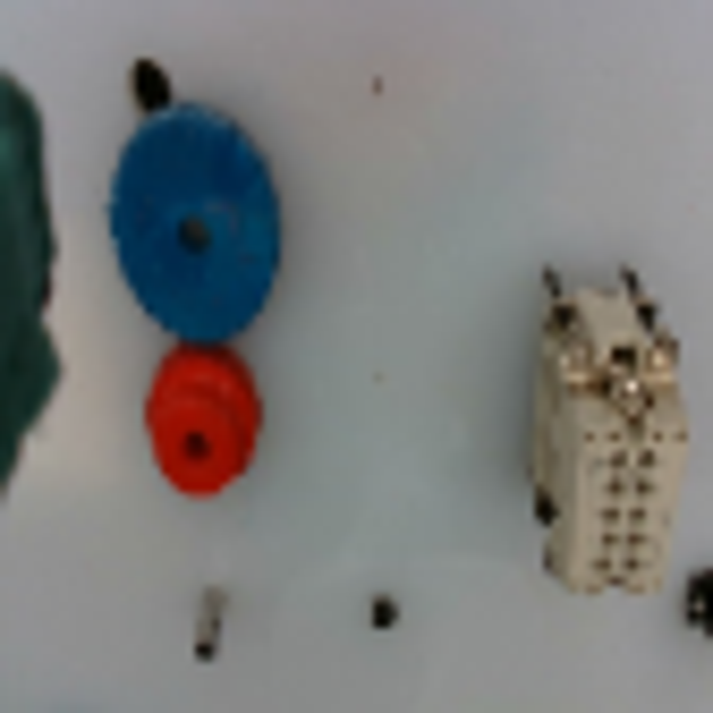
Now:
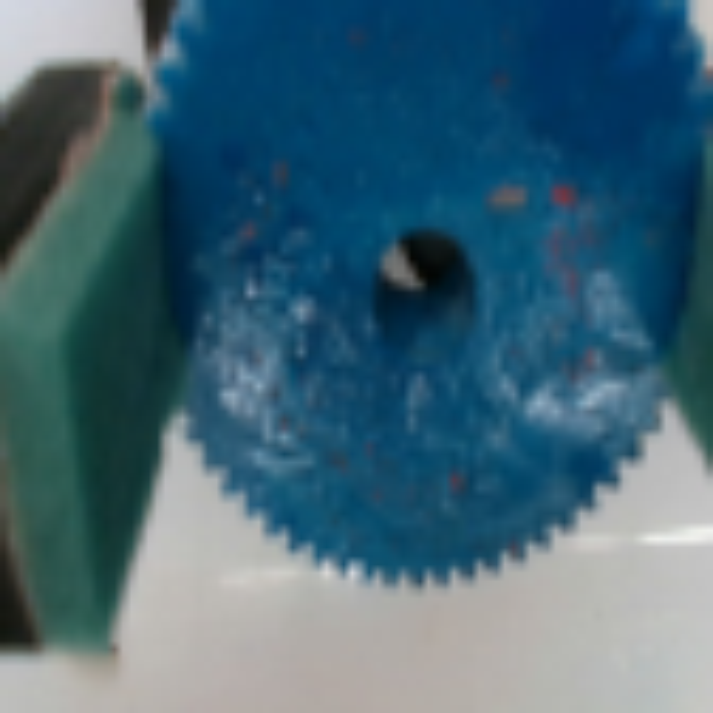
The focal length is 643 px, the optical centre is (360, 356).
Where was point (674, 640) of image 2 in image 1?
out of view
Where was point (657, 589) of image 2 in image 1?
out of view
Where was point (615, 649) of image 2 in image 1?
out of view
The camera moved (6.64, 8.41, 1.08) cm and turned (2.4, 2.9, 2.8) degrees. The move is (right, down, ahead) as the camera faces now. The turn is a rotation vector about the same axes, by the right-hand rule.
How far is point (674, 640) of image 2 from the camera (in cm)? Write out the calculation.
In image 1: out of view, so can't triangulate
Depth by eye ~ 39.6 cm
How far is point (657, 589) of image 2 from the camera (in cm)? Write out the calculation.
In image 1: out of view, so can't triangulate
Depth by eye ~ 38.6 cm
